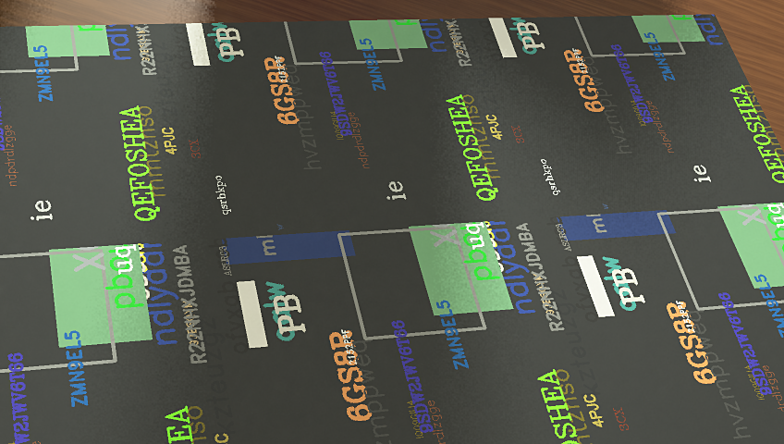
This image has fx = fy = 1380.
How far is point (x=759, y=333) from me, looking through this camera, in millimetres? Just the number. 369
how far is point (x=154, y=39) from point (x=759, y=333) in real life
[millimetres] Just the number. 186
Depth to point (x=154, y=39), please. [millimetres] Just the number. 389
